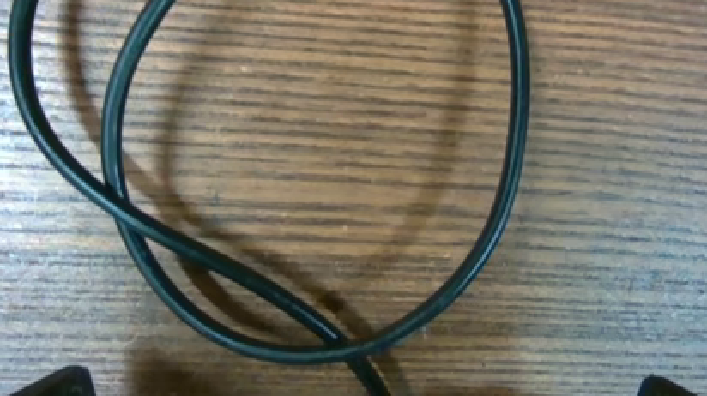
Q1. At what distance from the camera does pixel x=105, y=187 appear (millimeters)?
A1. 103

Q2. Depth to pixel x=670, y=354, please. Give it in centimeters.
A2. 11.7

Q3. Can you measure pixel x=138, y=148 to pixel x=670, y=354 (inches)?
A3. 4.7

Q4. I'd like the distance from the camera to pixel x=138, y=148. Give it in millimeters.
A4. 108

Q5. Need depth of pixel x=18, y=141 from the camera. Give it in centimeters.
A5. 10.6

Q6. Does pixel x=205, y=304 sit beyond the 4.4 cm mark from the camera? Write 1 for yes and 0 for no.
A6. 1

